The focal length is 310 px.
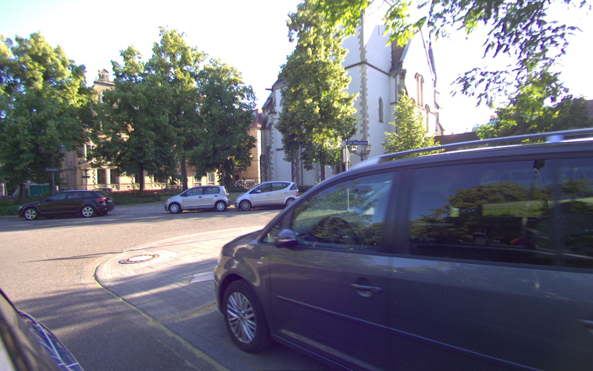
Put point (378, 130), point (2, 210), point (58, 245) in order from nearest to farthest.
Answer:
point (58, 245) < point (2, 210) < point (378, 130)

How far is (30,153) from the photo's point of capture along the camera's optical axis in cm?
1855

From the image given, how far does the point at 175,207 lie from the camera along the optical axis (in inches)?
644

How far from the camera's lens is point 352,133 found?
21655 mm

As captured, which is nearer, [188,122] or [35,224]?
[35,224]

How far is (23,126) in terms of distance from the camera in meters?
18.5

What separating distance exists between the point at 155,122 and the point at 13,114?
27.5 ft

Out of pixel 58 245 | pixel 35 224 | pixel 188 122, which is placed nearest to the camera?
pixel 58 245

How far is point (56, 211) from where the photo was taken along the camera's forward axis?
50.8 feet

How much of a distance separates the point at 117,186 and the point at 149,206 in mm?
31434

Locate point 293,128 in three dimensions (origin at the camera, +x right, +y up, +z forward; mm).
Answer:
(100, 4070, 22908)

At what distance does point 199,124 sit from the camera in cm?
4161

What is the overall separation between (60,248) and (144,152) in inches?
705

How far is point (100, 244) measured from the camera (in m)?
8.50

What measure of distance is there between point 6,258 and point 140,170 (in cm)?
1928

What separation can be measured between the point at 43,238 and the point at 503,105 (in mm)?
18827

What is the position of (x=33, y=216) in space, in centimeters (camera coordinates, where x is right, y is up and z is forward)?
(-1283, -154, 1532)

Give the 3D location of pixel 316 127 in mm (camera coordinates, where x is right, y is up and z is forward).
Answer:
(1721, 3883, 21624)

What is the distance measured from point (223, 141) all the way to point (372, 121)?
15.5m

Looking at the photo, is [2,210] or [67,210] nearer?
[67,210]

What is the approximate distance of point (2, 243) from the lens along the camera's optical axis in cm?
887

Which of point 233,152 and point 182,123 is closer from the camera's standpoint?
point 233,152

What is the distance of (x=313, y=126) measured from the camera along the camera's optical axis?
74.3 feet
